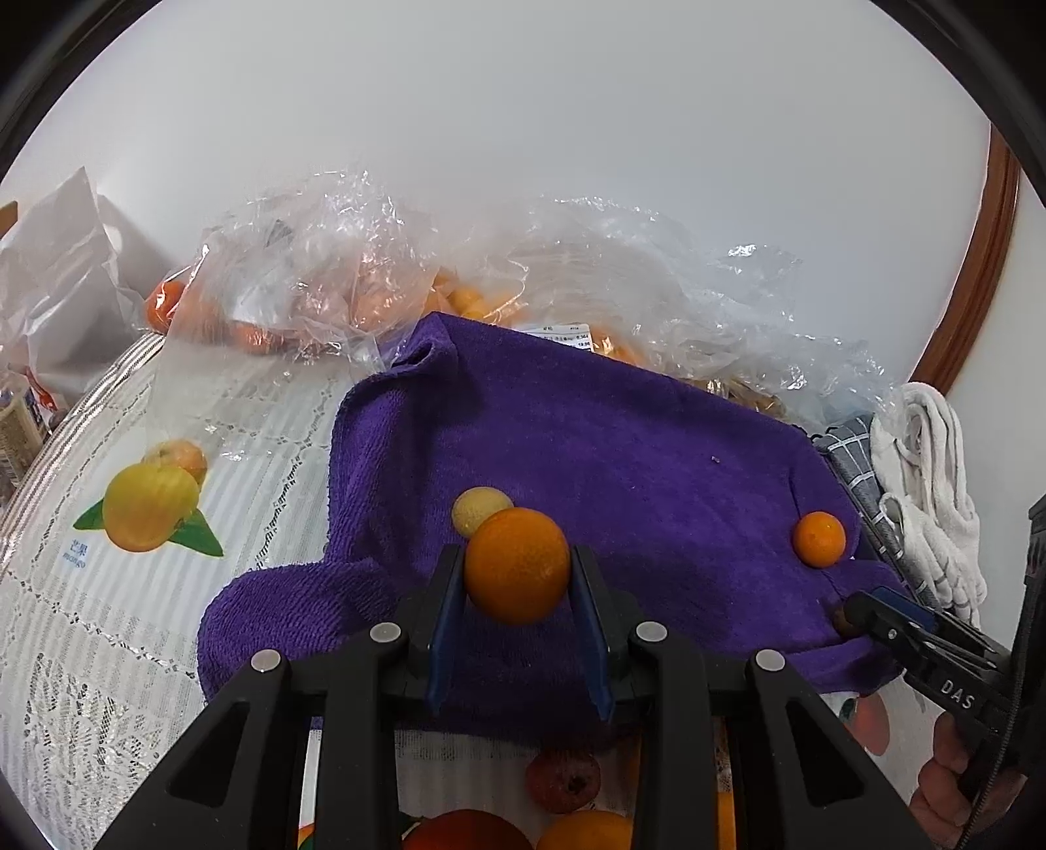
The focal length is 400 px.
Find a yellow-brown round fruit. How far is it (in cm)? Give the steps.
Location: (477, 503)
Endpoints: (453, 524), (499, 491)
Size in the image = sqrt((499 - 453)^2 + (524 - 491)^2) = 57 px
Real size: about 2.2 cm
Distance from the camera = focal length * real size / size in the image = 400 * 2.2 / 57 = 15.4 cm
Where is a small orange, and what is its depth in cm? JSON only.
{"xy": [517, 556], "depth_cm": 10.5}
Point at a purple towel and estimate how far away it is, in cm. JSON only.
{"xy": [688, 491], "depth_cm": 23.4}
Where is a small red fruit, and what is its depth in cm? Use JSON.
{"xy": [564, 780], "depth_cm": 8.8}
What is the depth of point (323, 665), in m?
0.069
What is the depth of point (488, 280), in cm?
25.1
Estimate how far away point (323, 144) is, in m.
0.237
